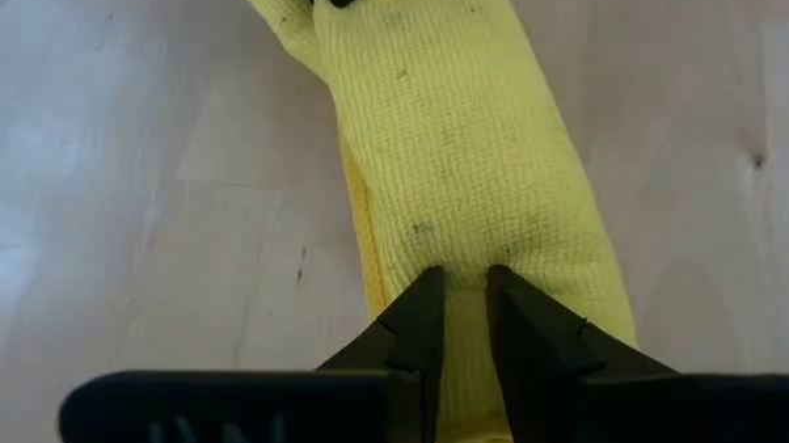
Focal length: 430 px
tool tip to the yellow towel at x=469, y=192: 3 centimeters.
